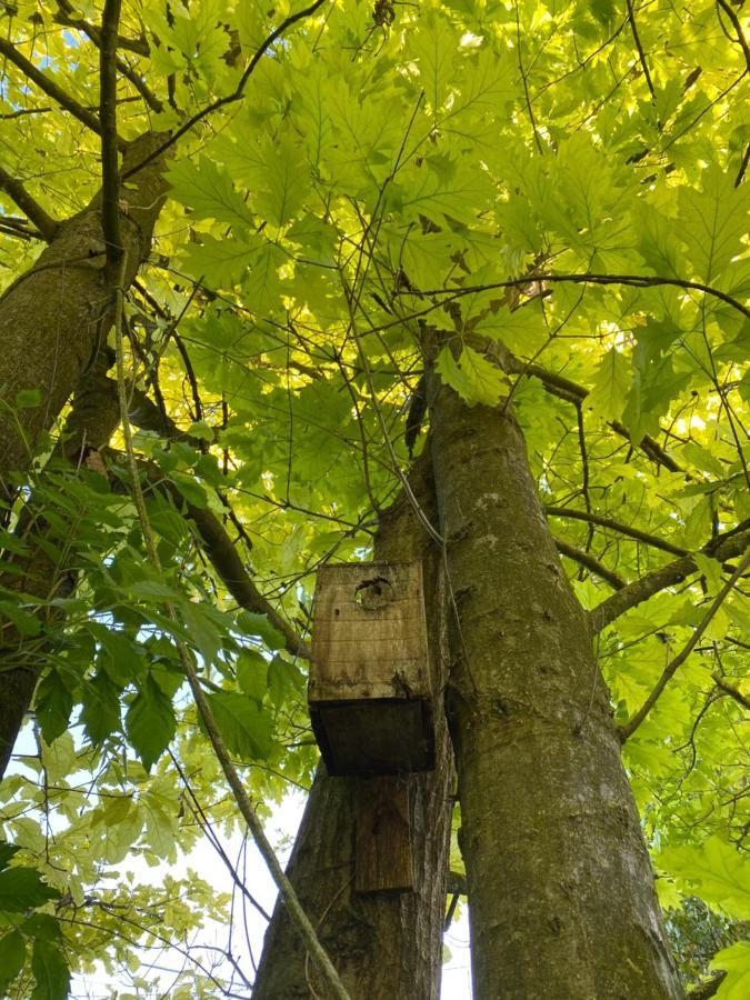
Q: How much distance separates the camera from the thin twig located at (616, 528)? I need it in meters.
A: Approximately 1.657 m
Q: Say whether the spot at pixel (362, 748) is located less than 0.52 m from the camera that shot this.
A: No
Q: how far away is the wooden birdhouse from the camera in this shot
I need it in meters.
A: Approximately 1.138 m
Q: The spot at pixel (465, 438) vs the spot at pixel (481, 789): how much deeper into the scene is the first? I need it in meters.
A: Approximately 0.504 m
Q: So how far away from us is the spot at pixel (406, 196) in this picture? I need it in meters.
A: Approximately 1.106 m
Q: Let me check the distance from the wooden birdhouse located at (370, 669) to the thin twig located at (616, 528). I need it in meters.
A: Approximately 0.685 m
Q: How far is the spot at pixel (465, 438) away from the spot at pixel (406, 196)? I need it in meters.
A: Approximately 0.523 m
